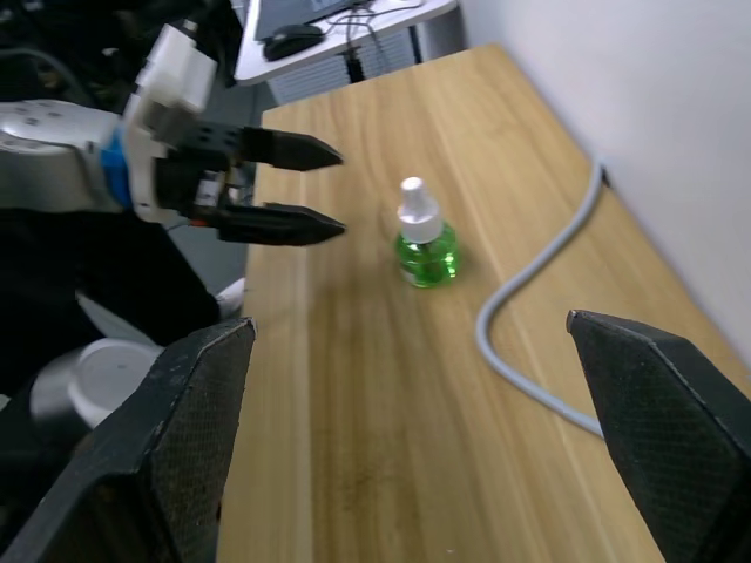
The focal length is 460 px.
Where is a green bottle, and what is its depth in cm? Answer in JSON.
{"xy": [426, 243], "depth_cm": 30.0}
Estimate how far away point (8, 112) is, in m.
0.263
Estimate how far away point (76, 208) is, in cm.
28.4
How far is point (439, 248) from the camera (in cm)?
30.6
